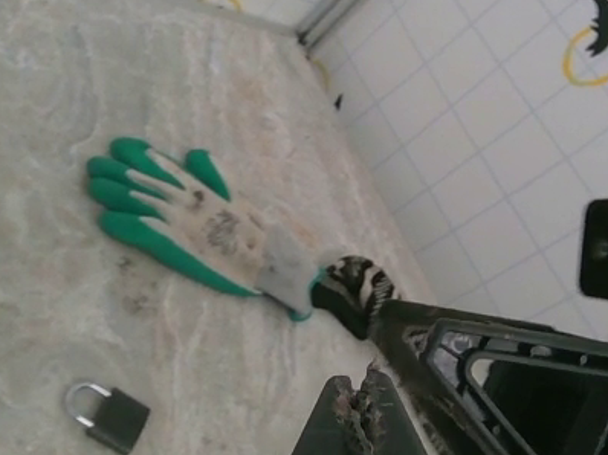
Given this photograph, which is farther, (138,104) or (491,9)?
(491,9)

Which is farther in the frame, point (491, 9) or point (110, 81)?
point (491, 9)

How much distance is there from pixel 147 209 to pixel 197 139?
139 mm

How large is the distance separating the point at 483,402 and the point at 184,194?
1.205 feet

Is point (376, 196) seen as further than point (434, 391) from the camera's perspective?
Yes

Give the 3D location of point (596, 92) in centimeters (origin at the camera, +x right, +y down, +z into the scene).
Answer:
(33.6, -15.5, 65.6)

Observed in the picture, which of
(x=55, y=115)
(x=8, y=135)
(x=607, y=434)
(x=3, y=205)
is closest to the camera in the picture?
(x=607, y=434)

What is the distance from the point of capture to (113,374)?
402mm

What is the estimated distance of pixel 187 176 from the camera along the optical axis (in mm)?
508

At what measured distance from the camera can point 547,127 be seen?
69.5 centimetres

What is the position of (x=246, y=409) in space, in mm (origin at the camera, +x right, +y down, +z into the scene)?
(-42, 135, 455)

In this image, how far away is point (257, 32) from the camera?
773 millimetres

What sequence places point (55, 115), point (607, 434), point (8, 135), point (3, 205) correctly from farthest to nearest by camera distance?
point (55, 115) > point (8, 135) > point (3, 205) > point (607, 434)

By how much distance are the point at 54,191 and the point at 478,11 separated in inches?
22.02

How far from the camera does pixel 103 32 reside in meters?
0.573

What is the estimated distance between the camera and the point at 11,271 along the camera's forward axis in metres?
0.395

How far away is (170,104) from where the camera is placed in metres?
0.582

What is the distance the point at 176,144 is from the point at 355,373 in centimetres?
26.6

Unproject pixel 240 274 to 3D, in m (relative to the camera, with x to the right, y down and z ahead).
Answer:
(-0.052, 0.038, 0.505)

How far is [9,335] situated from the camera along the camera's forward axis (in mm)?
373

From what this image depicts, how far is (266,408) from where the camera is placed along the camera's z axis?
466mm

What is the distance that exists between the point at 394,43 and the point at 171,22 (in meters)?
0.319

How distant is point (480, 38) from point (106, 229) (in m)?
0.529
